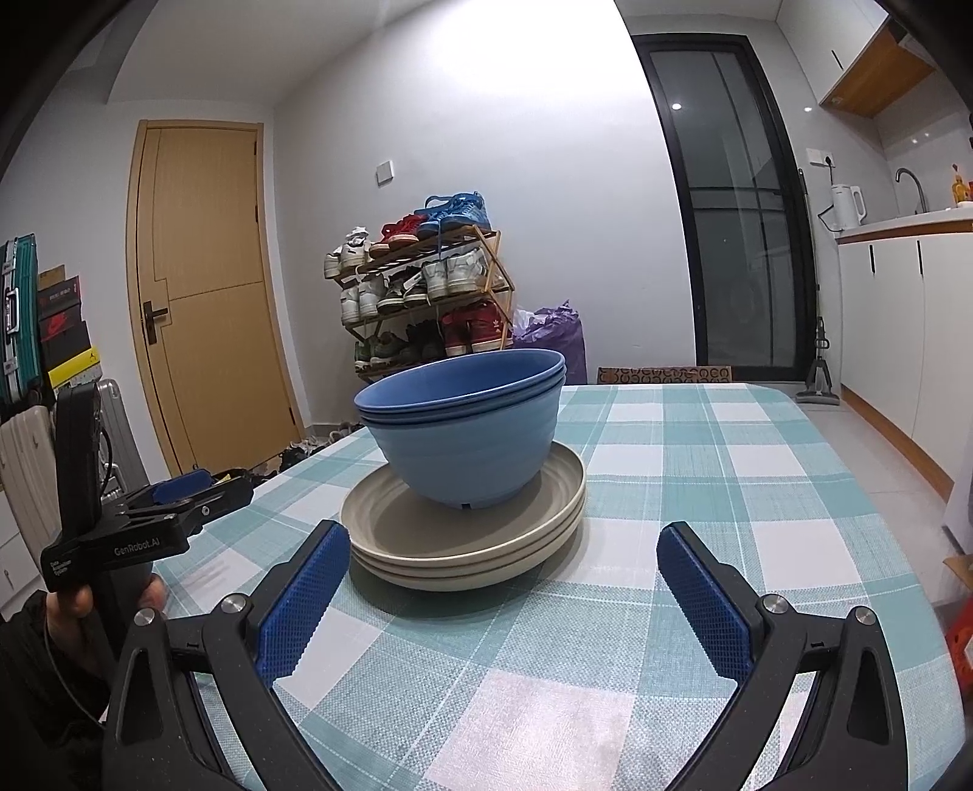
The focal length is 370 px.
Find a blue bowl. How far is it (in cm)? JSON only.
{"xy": [478, 460], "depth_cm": 24.0}
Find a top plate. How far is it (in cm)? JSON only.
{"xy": [393, 526], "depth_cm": 28.2}
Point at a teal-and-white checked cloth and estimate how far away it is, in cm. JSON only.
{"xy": [572, 674], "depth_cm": 15.4}
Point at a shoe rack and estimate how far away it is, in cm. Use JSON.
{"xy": [390, 262], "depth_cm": 126.8}
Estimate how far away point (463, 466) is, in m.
0.241
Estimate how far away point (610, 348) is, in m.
1.312
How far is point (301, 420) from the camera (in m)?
2.119
